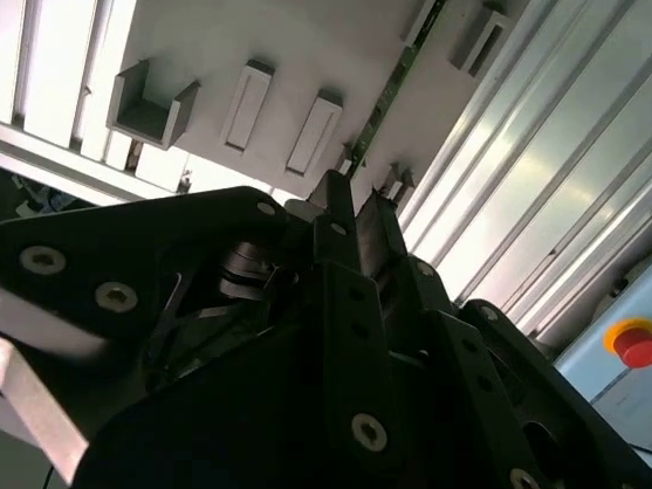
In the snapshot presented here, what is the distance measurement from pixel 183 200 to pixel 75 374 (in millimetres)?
42

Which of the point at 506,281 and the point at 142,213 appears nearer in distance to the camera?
the point at 142,213

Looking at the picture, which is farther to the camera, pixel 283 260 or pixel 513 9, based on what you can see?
pixel 513 9

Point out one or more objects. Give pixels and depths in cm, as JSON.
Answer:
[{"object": "red stop button", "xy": [639, 344], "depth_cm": 33.3}, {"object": "ram", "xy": [388, 95], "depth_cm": 28.8}, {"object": "tray", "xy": [301, 25], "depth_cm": 27.0}]

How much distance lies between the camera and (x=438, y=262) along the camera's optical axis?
0.372 meters

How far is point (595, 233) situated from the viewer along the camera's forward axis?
1.156 ft

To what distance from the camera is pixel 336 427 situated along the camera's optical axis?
0.203ft

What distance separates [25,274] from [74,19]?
0.914ft

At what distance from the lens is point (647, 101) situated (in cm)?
29.8

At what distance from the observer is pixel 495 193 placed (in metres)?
0.337

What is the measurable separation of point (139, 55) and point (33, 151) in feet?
0.376

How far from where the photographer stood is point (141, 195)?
1.130 ft

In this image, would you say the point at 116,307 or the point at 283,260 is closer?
the point at 116,307

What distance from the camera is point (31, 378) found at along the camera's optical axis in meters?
0.066

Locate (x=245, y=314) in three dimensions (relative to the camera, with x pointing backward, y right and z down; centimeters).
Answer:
(-11.1, -1.9, 1.7)

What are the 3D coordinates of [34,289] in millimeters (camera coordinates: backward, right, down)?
(-65, -41, 6)

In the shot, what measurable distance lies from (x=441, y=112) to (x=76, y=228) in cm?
26.2

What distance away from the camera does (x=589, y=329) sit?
0.359 meters
